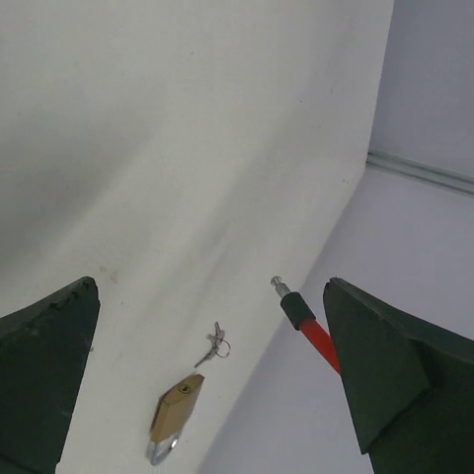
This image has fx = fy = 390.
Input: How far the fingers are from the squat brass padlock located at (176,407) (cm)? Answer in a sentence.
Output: The straight-line distance between the gripper tips and the squat brass padlock located at (176,407) is 27.9 centimeters.
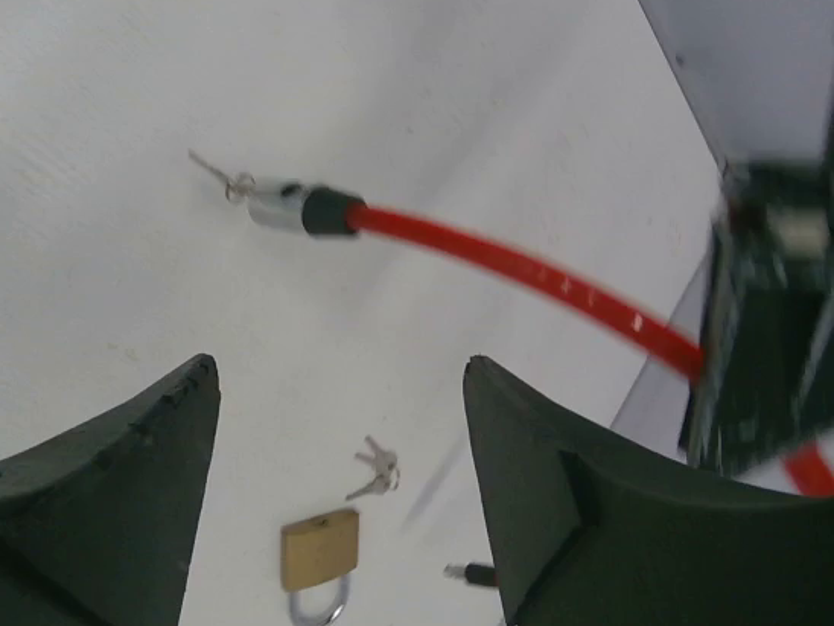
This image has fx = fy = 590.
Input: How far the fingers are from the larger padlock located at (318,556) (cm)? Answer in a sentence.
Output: The straight-line distance between the gripper tips and the larger padlock located at (318,556) is 36.6 centimeters.
